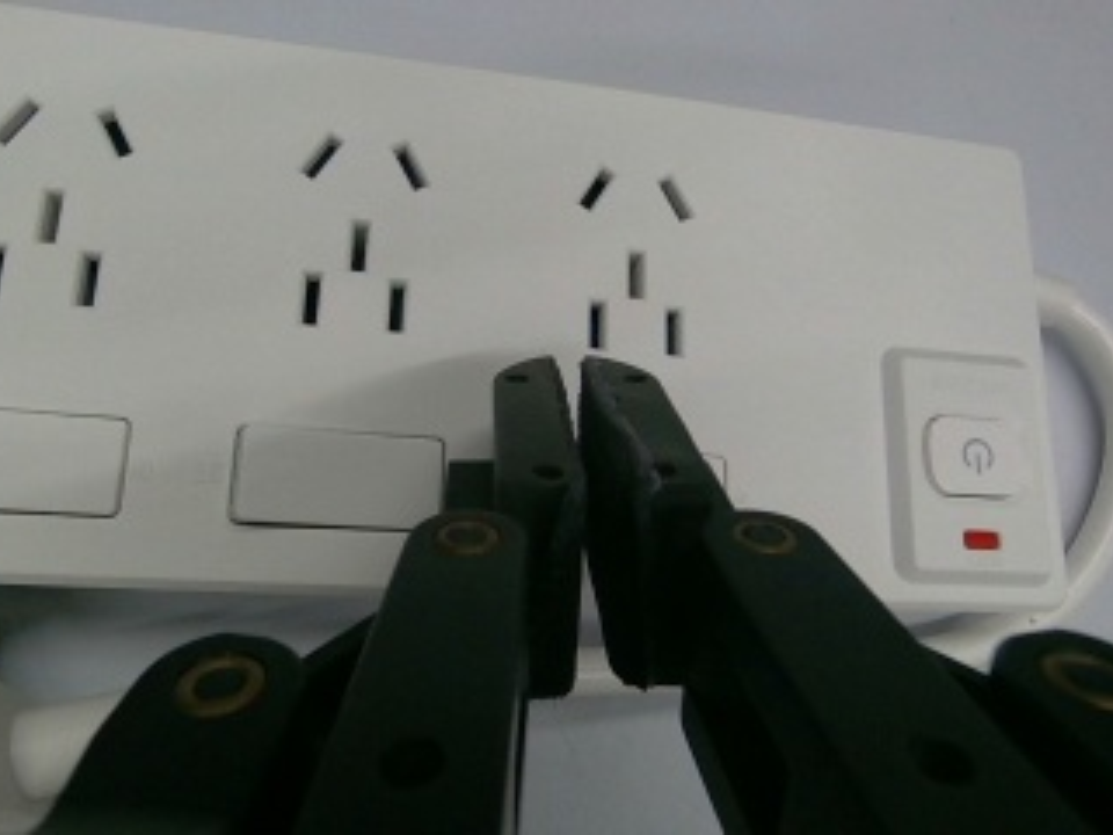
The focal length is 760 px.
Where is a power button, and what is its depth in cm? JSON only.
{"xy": [975, 447], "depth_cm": 12.4}
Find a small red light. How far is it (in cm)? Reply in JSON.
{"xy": [982, 541], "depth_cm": 12.2}
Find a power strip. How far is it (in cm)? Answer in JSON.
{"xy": [182, 259], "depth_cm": 11.0}
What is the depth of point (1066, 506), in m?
0.15
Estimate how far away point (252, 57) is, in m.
0.12
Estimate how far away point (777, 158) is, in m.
0.13
